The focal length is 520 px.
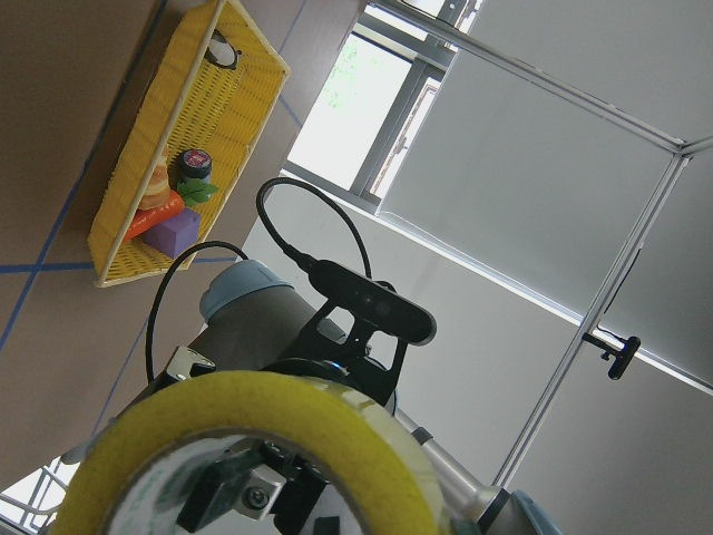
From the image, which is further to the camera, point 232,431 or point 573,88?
point 573,88

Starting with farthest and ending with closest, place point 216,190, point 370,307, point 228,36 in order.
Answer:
point 216,190
point 228,36
point 370,307

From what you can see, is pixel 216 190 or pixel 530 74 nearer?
pixel 216 190

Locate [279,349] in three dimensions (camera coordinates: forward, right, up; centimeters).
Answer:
(40.5, -6.1, -6.2)

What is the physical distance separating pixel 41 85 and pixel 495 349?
2325 mm

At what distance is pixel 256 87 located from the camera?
862 millimetres

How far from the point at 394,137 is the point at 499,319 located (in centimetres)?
109.2

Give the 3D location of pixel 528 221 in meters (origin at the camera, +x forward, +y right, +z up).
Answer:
(2.545, 0.846, 0.238)

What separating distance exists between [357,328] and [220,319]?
0.154m

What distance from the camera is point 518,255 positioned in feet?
8.395

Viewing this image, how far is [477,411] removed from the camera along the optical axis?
2549 millimetres

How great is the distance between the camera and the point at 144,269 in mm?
774

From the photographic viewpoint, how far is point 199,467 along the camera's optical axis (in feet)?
0.559

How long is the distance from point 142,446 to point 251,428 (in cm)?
3.0

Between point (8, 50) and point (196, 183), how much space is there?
0.374m

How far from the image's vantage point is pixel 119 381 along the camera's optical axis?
1.061 metres

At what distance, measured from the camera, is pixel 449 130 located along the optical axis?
257.2 centimetres

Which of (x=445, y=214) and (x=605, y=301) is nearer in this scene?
(x=605, y=301)

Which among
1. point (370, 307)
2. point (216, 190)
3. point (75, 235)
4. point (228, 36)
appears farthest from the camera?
point (216, 190)

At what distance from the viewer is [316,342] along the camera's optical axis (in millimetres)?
348

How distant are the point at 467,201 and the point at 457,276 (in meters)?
0.384

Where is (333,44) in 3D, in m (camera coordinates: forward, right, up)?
(1.290, -0.057, 0.563)

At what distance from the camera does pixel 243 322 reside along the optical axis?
0.430 m
